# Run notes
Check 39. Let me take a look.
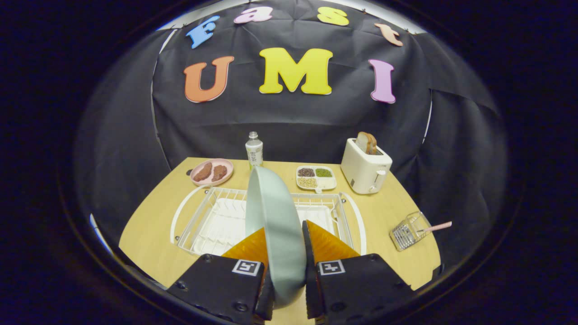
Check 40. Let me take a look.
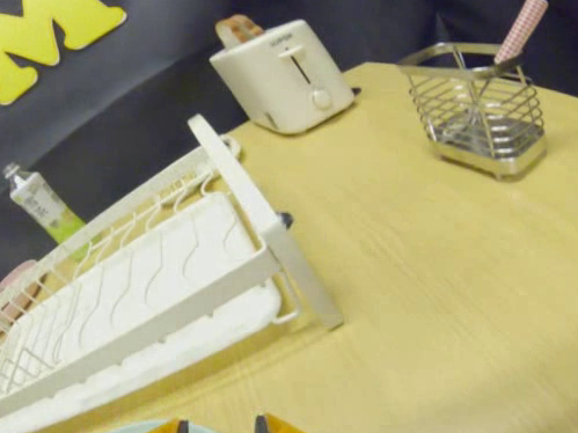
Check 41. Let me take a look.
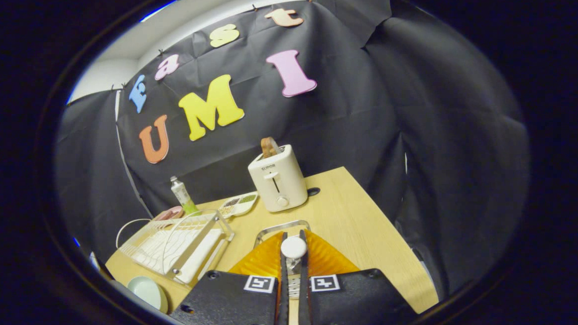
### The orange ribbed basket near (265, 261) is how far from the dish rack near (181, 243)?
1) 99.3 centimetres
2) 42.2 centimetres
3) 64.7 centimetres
2

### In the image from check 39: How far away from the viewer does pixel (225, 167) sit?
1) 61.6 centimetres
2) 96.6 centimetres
1

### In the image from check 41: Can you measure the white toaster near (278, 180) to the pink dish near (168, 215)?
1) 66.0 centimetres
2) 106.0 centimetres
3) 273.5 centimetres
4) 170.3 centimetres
1

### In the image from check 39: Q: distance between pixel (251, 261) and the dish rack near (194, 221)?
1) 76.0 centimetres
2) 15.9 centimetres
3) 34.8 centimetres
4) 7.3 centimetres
3

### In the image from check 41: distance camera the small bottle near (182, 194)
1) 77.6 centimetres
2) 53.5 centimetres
2

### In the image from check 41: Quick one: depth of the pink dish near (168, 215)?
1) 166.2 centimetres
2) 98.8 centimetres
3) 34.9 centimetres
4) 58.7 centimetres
4

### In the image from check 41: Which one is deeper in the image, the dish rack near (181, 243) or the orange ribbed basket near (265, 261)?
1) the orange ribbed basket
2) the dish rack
2

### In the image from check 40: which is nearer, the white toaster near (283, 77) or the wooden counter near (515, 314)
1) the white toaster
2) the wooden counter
2

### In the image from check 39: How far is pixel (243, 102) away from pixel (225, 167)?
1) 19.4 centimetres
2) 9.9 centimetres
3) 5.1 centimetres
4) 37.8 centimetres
4

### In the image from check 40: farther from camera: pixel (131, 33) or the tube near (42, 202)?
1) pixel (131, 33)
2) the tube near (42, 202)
1

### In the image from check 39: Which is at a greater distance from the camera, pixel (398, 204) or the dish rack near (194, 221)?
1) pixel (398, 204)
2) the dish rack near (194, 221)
1

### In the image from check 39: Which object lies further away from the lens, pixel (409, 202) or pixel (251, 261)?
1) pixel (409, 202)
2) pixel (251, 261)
1

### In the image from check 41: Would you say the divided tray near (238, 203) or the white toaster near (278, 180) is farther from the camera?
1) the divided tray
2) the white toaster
1

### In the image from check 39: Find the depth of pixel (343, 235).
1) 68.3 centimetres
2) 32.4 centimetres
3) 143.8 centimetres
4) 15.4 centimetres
2

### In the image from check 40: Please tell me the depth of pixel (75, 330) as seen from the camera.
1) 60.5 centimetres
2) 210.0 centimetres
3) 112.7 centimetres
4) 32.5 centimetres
4

